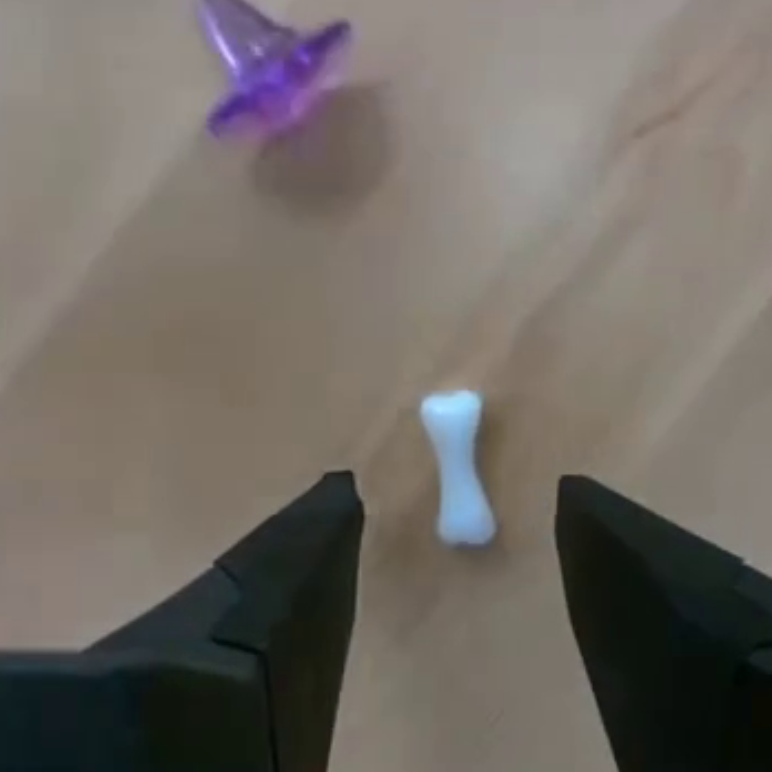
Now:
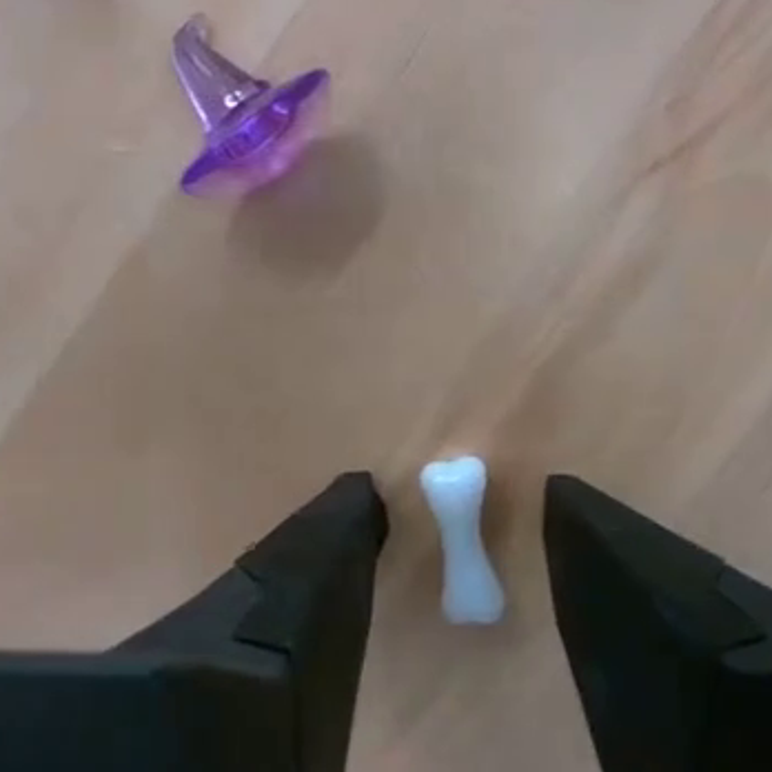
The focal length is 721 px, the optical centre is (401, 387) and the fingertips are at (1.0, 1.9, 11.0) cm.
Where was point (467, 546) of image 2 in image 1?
[462, 473]
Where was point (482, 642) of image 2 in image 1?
[474, 562]
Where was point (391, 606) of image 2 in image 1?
[390, 526]
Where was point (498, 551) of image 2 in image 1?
[485, 480]
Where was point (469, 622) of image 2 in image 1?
[462, 543]
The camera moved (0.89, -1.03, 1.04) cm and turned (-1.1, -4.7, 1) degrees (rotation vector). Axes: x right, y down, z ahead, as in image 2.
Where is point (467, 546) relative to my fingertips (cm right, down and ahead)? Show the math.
In image 1: (462, 473)
Lens distortion: small
With the camera's turn undone = (462, 473) rotated by (1.1, 4.7, -1) degrees = (523, 458)
Disparity in y = 458 - 546 = -88 px
Pixels from centre = 458 - 387 = 71 px
Depth = (focal length · move down - pixels from centre · move ahead) / disparity = (721 · (-1.03) - 71 · 1.04) / (-88) = (-742.63 - 73.84) / (-88) = -816.47 / (-88) = 9.3 cm
Right of the camera = (x - centre x) · depth / focal length = (467 - 401) · 9.3 / 721 = 0.9 cm
Down from the camera = (y - centre y) · depth / focal length = (546 - 387) · 9.3 / 721 = 2.1 cm
From the fingertips = (right, down, depth) - fingertips = (0.9, 2.1, 9.3) - (1.0, 1.9, 11.0) = (-0.1, 0.2, -1.7) cm
Between the fingers? yes
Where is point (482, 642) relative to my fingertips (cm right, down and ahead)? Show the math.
In image 1: (474, 562)
Lens distortion: small
With the camera's turn undone = (474, 562) rotated by (1.1, 4.7, -1) degrees = (537, 548)
Disparity in y = 548 - 642 = -94 px
Pixels from centre = 548 - 387 = 161 px
Depth = (focal length · move down - pixels from centre · move ahead) / disparity = (721 · (-1.03) - 161 · 1.04) / (-94) = (-742.63 - 167.44) / (-94) = -910.07 / (-94) = 9.7 cm
Right of the camera = (x - centre x) · depth / focal length = (482 - 401) · 9.7 / 721 = 1.1 cm
Down from the camera = (y - centre y) · depth / focal length = (642 - 387) · 9.7 / 721 = 3.4 cm
From the fingertips = (right, down, depth) - fingertips = (1.1, 3.4, 9.7) - (1.0, 1.9, 11.0) = (0.1, 1.5, -1.3) cm
Between the fingers? maybe
